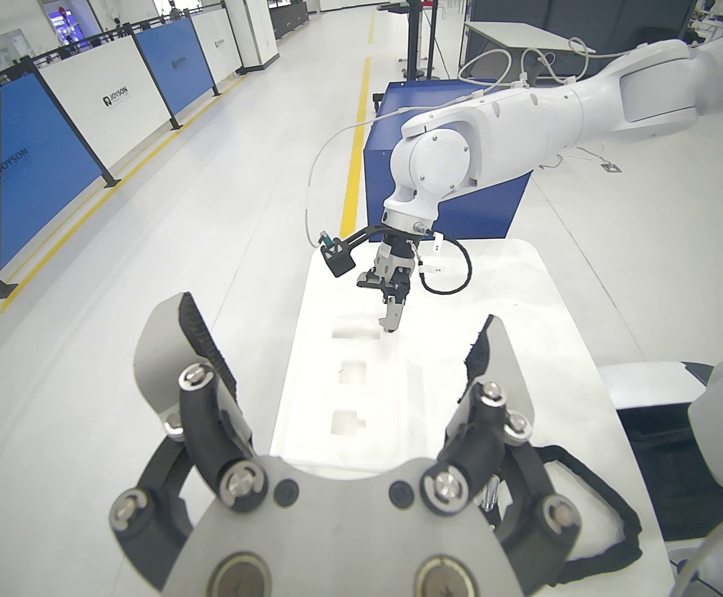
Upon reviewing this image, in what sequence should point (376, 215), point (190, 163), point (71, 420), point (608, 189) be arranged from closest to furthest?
point (376, 215) < point (71, 420) < point (608, 189) < point (190, 163)

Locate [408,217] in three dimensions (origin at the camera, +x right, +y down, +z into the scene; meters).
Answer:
(0.085, -0.118, 0.372)

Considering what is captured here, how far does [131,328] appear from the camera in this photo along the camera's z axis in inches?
57.68

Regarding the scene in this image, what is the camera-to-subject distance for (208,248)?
182.7 centimetres

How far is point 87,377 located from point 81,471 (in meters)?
0.47

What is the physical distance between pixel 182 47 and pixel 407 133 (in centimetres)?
513.8

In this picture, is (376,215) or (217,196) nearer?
(376,215)

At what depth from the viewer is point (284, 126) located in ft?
10.11

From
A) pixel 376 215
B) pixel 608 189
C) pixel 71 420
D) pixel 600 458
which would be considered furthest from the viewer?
pixel 608 189

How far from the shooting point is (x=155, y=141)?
330.7cm

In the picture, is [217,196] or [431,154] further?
[217,196]

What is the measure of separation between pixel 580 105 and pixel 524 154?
0.08m

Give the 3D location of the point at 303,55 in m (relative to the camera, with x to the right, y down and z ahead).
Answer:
(-0.892, -5.201, 5.404)

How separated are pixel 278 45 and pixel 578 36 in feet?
20.12

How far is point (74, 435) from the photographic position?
3.667 ft

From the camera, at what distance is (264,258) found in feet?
5.59

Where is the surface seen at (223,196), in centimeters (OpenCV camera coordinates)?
(-103.3, -90.0, 224.2)

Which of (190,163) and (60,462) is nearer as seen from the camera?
(60,462)

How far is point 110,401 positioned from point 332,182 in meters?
2.01

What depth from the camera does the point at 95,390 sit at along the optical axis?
4.096 ft

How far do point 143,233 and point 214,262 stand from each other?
825 millimetres

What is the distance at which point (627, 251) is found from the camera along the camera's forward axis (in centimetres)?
144.3

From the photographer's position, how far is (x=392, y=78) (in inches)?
146.88
